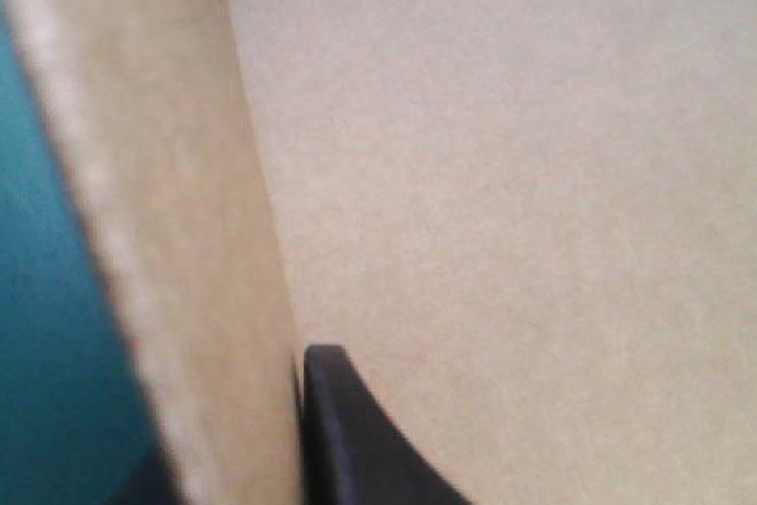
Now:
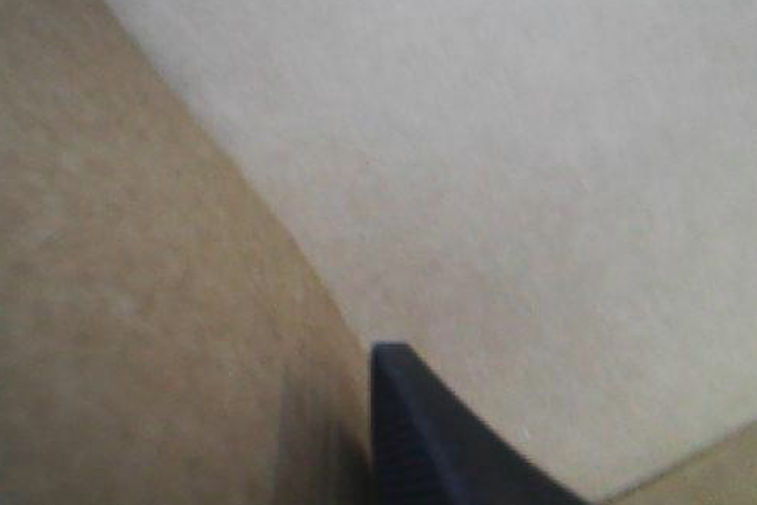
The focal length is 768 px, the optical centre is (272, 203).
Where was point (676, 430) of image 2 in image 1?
hidden
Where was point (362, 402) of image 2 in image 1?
[287, 411]
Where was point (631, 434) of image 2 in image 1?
hidden
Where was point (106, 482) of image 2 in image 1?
on the gripper
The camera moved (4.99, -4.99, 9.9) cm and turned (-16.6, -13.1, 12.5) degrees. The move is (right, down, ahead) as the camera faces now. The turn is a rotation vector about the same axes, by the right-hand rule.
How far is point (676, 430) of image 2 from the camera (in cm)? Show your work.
Match in image 1: hidden, so can't triangulate
Depth by eye ≈ 17.3 cm
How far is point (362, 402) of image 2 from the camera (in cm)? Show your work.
Match in image 1: (287, 411)
Lens distortion: small
Corrected for the turn = (287, 411) rotated by (16.6, 13.1, -12.5) degrees = (484, 160)
Shift in y = 160 − 402 = -242 px
Pixels from centre = 160 − 203 = -43 px
Depth = (focal length × move down − pixels from centre × move ahead) / shift = (768 × (-4.99) − (-43) × 9.9) / (-242) = (-3832.32 − (-425.7)) / (-242) = -3406.62 / (-242) = 14.1 cm
